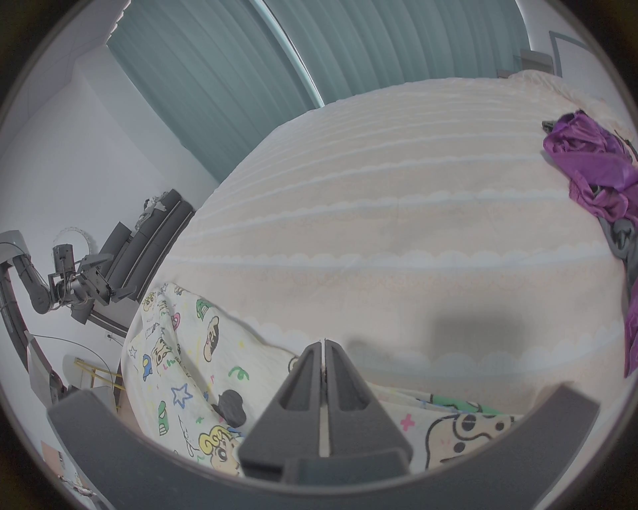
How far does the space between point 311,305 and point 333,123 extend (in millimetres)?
564

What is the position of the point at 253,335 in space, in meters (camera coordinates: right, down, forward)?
(-0.061, 0.075, 0.147)

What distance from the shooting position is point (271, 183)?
0.349 m

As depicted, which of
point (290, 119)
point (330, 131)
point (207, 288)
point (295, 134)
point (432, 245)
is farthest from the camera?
point (290, 119)

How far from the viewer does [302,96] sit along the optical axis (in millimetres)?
1041

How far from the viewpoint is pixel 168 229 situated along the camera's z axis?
1.423 meters

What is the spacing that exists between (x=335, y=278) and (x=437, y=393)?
11.2 centimetres

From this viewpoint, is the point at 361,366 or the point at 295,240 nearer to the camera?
the point at 361,366

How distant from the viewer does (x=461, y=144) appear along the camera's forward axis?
0.179m

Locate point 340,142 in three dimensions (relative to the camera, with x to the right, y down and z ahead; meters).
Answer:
(0.048, -0.244, 0.330)

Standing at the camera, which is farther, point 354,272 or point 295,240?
point 295,240

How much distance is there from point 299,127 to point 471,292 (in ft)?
2.741

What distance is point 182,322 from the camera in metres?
0.206

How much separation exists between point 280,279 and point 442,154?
26.3 centimetres

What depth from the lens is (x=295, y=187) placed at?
28.5 centimetres

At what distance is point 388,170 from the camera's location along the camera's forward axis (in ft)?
0.679

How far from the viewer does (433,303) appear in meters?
0.103

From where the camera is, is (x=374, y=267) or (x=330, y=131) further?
(x=330, y=131)

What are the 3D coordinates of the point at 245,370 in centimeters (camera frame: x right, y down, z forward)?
(-6.3, 10.0, 12.4)

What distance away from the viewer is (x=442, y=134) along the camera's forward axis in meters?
0.207

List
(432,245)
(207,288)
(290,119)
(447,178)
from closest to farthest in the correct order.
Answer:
(432,245) < (447,178) < (207,288) < (290,119)

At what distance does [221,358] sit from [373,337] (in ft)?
0.479

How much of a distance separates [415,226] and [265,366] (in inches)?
6.99
